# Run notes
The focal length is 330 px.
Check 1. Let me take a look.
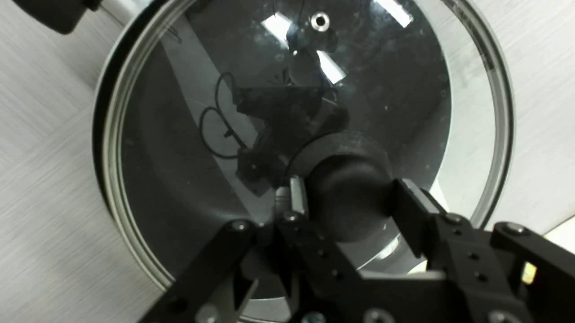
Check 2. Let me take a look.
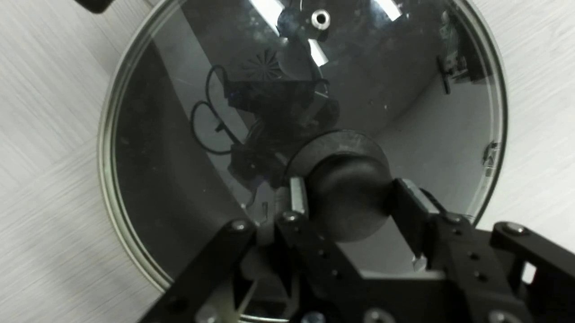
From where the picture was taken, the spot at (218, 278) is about 9 cm away.
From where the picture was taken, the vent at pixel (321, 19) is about 20 cm away.
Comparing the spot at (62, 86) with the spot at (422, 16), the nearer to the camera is the spot at (422, 16).
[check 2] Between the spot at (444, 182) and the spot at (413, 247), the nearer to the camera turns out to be the spot at (413, 247).
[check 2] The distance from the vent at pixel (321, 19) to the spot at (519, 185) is 32 cm.
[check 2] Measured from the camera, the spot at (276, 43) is 20 cm away.
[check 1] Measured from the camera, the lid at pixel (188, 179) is 20 cm away.
